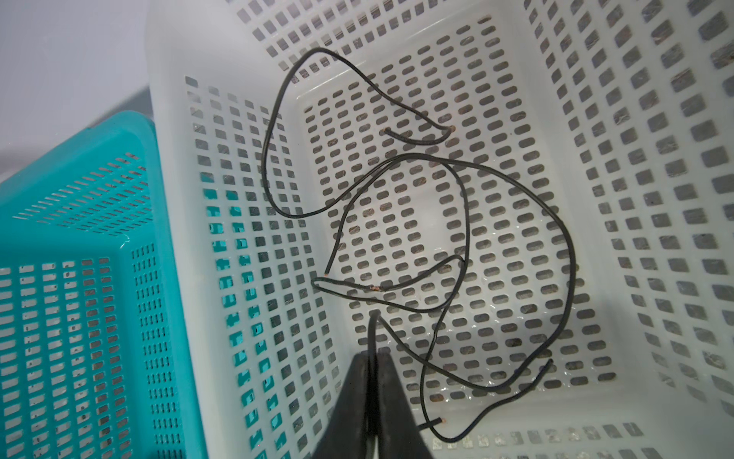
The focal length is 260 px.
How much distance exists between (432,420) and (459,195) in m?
0.157

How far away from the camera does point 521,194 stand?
0.600 ft

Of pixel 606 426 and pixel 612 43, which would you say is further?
pixel 606 426

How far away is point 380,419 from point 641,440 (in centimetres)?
17.6

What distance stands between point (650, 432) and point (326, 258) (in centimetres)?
22.4

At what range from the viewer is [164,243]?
5.86 inches

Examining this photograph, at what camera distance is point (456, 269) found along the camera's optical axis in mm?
194

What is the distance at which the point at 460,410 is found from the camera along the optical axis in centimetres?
18.9

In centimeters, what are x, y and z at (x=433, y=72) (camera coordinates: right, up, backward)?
(4.9, 11.0, -20.5)

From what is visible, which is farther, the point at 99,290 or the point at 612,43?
the point at 99,290

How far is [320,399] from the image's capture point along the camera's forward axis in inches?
7.23

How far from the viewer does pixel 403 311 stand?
20.5 cm

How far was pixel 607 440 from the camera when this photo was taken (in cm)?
14.6

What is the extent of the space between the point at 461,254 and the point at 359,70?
0.164 meters

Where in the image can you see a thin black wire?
(371,337)

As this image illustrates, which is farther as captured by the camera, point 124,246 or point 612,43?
point 124,246

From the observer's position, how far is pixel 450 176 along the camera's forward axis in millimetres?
198

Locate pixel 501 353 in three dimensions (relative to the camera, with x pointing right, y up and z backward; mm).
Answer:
(93, -88, -183)

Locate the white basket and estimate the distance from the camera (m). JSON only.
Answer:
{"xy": [655, 158], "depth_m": 0.121}
